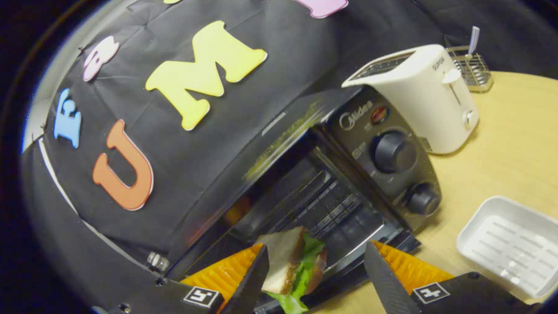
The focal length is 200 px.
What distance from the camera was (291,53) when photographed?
0.517 metres

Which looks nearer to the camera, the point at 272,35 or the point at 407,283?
the point at 407,283

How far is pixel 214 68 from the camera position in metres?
0.532

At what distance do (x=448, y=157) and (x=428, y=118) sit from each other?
8.3 centimetres

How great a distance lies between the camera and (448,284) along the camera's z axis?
46 millimetres

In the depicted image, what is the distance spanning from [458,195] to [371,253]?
167mm

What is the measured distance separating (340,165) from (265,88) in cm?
48.0

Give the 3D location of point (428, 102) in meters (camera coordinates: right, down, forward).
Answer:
(0.178, -0.081, 0.181)

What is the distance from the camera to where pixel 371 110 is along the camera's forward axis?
0.119 metres

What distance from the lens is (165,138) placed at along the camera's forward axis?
22.59 inches

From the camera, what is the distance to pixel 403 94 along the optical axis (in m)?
0.207

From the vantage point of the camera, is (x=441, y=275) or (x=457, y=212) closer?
(x=441, y=275)

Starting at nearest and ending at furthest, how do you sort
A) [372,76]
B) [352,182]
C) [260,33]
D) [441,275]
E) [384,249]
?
[441,275] → [384,249] → [352,182] → [372,76] → [260,33]

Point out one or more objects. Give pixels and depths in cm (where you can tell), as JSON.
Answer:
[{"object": "white tray", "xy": [516, 244]}, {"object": "sandwich", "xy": [290, 262]}, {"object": "control knobs", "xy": [394, 153], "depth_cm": 11.5}, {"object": "wire rack", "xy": [470, 67]}, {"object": "white toaster", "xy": [422, 98], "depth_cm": 18.5}]

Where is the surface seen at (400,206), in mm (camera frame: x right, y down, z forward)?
(106, 49, 146)

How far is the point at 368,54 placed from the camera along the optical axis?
509 mm

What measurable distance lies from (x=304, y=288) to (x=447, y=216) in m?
0.196

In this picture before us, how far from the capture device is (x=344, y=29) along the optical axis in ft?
1.602
